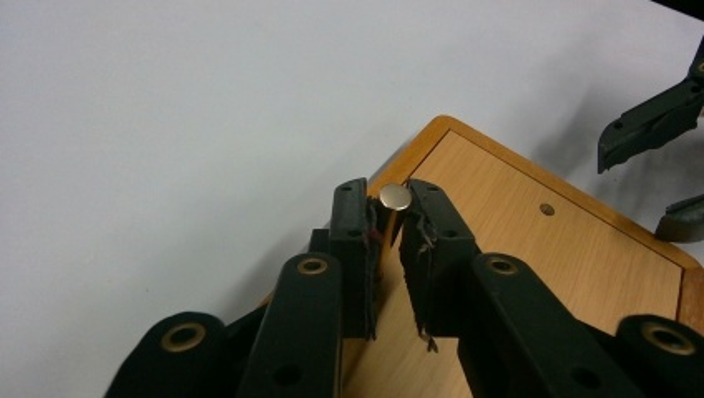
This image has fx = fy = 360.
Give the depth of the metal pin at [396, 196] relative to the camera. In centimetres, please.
8.9 centimetres or so.
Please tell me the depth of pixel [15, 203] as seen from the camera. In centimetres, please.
Approximately 13.4 centimetres.
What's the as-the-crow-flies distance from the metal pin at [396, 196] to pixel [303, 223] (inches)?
approx 2.6 inches
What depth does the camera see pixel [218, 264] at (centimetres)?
It's about 13.1 centimetres away.
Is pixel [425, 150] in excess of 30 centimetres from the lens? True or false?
false
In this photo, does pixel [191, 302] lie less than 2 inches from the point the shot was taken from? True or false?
false
